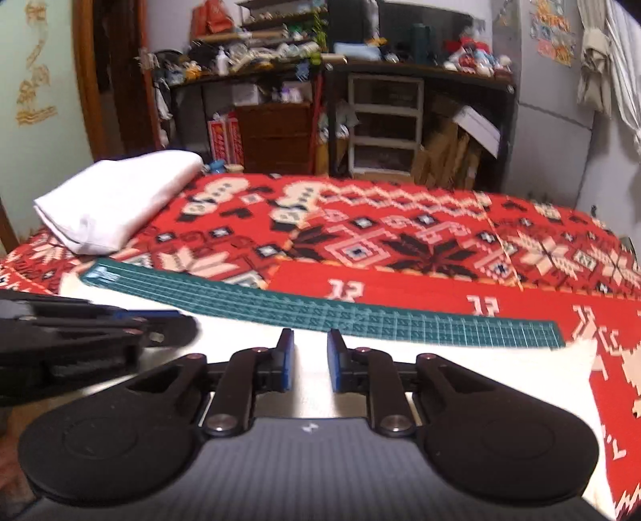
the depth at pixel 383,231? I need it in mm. approx. 303 millimeters
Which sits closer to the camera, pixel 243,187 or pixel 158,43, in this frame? pixel 243,187
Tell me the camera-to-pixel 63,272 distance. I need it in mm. approx. 264 millimeters
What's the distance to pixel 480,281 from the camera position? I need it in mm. approx. 228 millimeters
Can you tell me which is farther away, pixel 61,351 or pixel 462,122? pixel 462,122
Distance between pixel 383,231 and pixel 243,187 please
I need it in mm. approx. 223 millimeters
